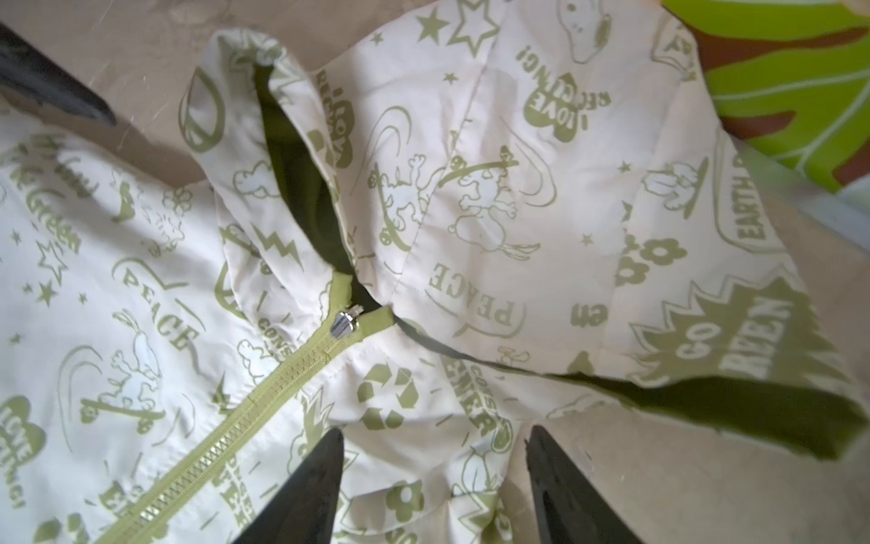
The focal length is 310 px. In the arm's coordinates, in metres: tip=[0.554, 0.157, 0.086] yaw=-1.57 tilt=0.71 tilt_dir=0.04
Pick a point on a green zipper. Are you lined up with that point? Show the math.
Green zipper: at (149, 514)
Going straight down, the gripper lands at: (438, 414)
Offset right in the picture: about -0.153 m
Offset up in the picture: about -0.052 m
Picture right, in the arm's axes = (cos(yaw), sin(yaw)) = (cos(-1.57), sin(-1.57)) = (0.001, -1.000)
Picture up, in the arm's axes = (-sin(yaw), cos(yaw)) = (1.000, 0.001)
Move = offset right * picture right + offset up * picture up = -0.153 * (0.001, -1.000) + (-0.052) * (1.000, 0.001) = (-0.052, 0.153) m
Target = tip + move = (0.554, 0.157) + (-0.052, 0.153) = (0.502, 0.310) m
Distance to move = sqrt((-0.052)^2 + 0.153^2) = 0.162 m
Lined up (within 0.02 m)? 0.162 >= 0.02, so no
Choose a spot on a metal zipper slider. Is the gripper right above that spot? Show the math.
Metal zipper slider: at (345, 323)
Going straight down, the gripper lands at: (438, 414)
Offset right in the picture: about -0.046 m
Offset up in the picture: about 0.038 m
Picture right, in the arm's axes = (cos(yaw), sin(yaw)) = (cos(-1.57), sin(-1.57)) = (0.001, -1.000)
Picture up, in the arm's axes = (-sin(yaw), cos(yaw)) = (1.000, 0.001)
Move = offset right * picture right + offset up * picture up = -0.046 * (0.001, -1.000) + 0.038 * (1.000, 0.001) = (0.038, 0.046) m
Target = tip + move = (0.554, 0.157) + (0.038, 0.046) = (0.592, 0.203) m
Distance to move = sqrt(0.038^2 + 0.046^2) = 0.060 m
Lined up (within 0.02 m)? 0.060 >= 0.02, so no
